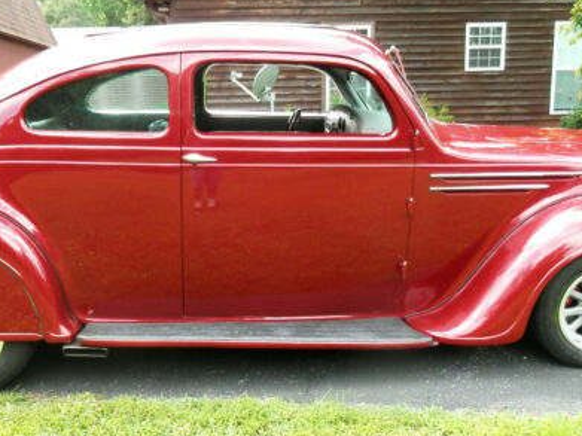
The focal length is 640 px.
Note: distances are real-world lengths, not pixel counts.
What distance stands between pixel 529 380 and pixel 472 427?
766 mm

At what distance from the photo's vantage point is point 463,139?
3908mm

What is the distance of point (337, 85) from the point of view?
13.9ft

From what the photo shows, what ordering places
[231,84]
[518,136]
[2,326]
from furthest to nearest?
[231,84], [518,136], [2,326]

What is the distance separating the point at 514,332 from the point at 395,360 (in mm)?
750

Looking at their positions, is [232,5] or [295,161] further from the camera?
[232,5]

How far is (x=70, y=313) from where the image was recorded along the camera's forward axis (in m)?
3.42

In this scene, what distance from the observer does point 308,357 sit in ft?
12.9

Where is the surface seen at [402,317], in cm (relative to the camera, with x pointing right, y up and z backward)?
(64, -58, -369)

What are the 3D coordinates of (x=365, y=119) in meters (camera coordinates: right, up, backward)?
(0.43, 0.58, -3.81)

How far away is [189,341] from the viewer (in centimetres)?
334

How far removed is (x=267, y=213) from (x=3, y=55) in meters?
12.4

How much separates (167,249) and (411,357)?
64.6 inches

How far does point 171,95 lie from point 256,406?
167 centimetres

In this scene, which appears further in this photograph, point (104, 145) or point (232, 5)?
point (232, 5)

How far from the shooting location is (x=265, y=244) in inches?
137

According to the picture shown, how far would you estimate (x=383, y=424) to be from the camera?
300 centimetres

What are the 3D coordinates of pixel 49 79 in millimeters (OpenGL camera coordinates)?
(-1287, 737, -3376)

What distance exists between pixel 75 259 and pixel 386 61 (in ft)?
6.66

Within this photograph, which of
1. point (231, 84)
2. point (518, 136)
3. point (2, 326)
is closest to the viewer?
point (2, 326)

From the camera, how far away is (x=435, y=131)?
3.67m

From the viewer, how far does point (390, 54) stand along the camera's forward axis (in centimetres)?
418

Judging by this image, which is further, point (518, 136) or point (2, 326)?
point (518, 136)
